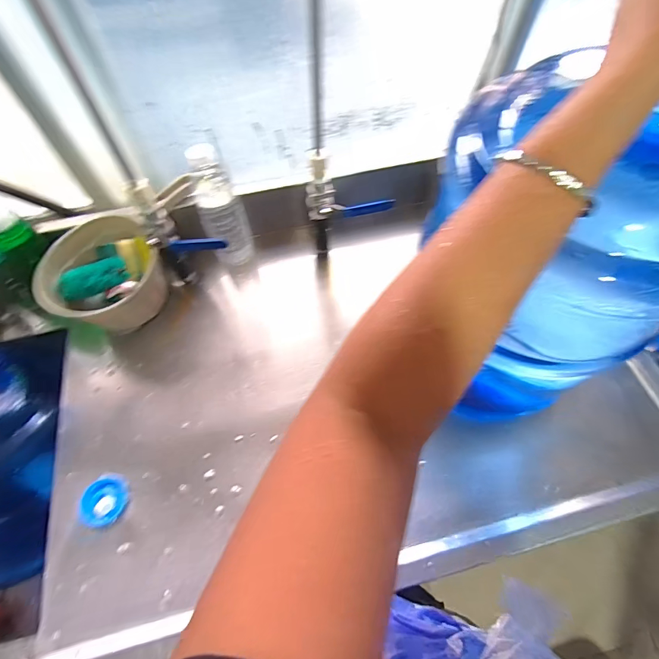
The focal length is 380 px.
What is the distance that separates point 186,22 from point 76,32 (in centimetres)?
14.2

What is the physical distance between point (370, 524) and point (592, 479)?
0.51m

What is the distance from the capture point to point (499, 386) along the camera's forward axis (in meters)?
0.57

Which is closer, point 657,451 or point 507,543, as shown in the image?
point 507,543

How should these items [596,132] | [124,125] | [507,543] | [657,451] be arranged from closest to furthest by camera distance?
[596,132] → [507,543] → [657,451] → [124,125]

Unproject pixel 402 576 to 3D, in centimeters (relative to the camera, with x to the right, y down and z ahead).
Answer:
(8.6, 29.0, 44.2)

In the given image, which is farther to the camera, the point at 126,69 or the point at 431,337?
the point at 126,69

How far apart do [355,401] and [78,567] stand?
504mm

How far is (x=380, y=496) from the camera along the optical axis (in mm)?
180

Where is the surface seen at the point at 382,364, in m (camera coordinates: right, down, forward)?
(0.028, 0.019, 0.202)

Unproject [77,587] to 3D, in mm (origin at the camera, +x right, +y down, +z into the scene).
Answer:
(-310, 318, 465)

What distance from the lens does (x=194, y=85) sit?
0.57 m

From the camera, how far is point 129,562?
48.2cm

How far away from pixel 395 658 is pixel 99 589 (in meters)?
0.42

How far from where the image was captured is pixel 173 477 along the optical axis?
1.702 feet

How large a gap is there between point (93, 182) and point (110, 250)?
5.42 inches

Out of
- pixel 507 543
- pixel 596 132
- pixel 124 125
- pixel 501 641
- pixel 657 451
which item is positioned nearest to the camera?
pixel 596 132

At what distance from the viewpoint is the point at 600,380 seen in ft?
1.89

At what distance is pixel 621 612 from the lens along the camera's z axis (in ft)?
3.75

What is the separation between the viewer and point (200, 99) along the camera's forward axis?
0.59m

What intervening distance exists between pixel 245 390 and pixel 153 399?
141 mm

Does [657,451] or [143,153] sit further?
[143,153]

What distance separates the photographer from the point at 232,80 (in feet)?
1.89
